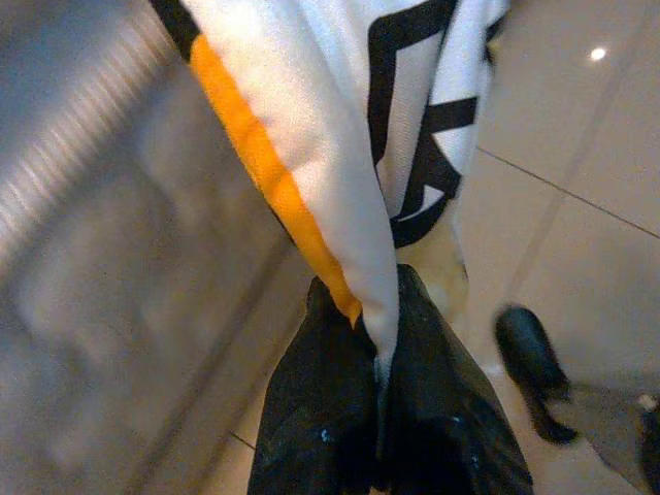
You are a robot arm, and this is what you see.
Pixel (246, 253) and pixel (74, 219): which is further from the camera?
pixel (246, 253)
Along the viewing direction, how far away is pixel (270, 135) in millimetres?
61
What is the distance between pixel (206, 199) and pixel (74, 219), measured point to point in millimetres?
71
does pixel (370, 94) sit further than 94 millimeters away from the lens
Yes or no?
No
